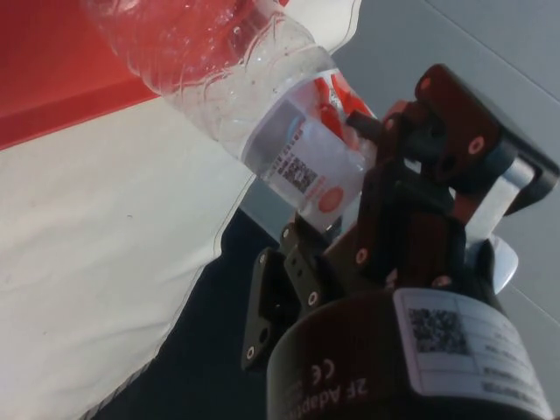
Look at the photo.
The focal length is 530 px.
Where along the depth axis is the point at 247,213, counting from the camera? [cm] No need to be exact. It's roughly 147 cm from the lens.
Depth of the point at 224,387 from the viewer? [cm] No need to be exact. It's 120 cm away.
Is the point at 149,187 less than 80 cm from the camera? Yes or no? Yes
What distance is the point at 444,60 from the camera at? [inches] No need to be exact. Maybe 41 in.
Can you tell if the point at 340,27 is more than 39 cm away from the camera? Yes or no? Yes
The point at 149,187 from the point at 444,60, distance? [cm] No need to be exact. I'd say 75 cm.
